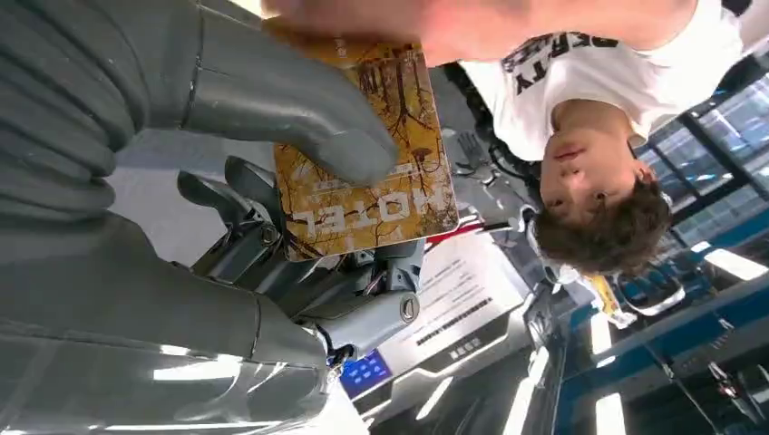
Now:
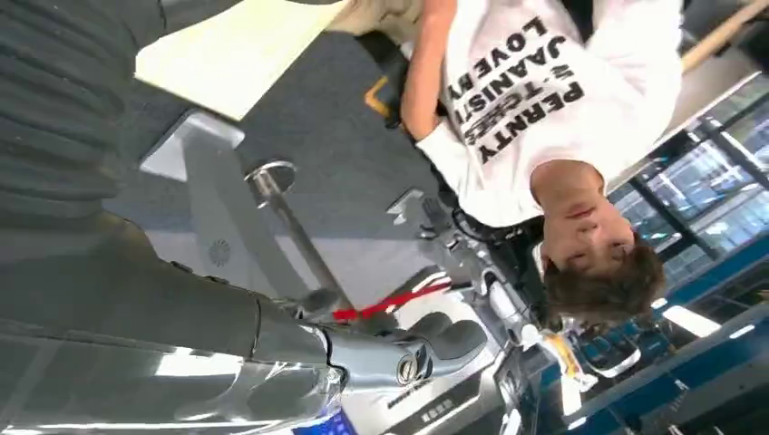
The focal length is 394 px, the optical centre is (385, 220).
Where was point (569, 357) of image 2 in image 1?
[607, 295]
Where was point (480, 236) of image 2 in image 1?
[518, 173]
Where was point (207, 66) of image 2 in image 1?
out of view
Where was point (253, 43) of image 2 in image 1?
out of view
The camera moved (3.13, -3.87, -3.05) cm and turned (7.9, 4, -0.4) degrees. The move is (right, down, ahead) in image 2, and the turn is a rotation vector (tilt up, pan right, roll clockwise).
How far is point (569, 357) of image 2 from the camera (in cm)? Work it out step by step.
Same point in image 1: (607, 295)
Lens distortion: small
Corrected for the turn = (607, 295) rotated by (-7.9, -4, 0.4) degrees = (579, 351)
Shift in x = 579 - 569 = 10 px
Pixels from centre = 579 - 385 = 194 px
Depth = (focal length * move right - pixels from centre * move ahead) / shift = (394 * 3.13 - 194 * (-3.05)) / 10 = (1233.22 - (-591.7)) / 10 = 1824.92 / 10 = 182.5 cm
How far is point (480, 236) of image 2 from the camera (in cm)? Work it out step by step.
Same point in image 1: (518, 173)
Lens distortion: small
Corrected for the turn = (518, 173) rotated by (-7.9, -4, 0.4) degrees = (487, 229)
Shift in x = 487 - 480 = 7 px, too small to triangulate
Depth by eye: about 199.9 cm
